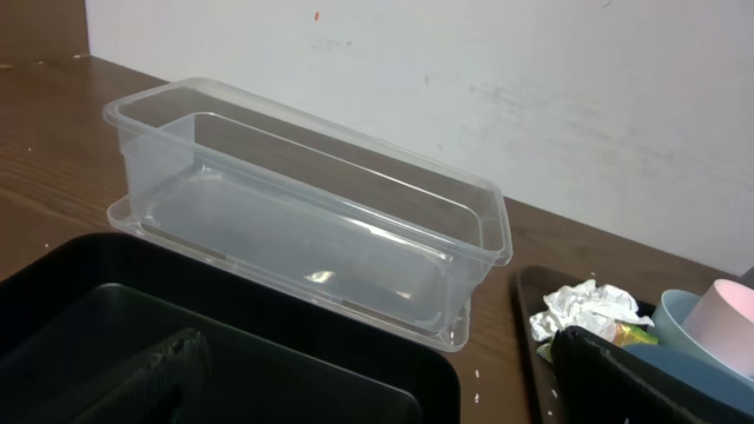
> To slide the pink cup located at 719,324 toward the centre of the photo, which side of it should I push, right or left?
Right
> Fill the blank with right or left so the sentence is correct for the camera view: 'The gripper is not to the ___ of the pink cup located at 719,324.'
Right
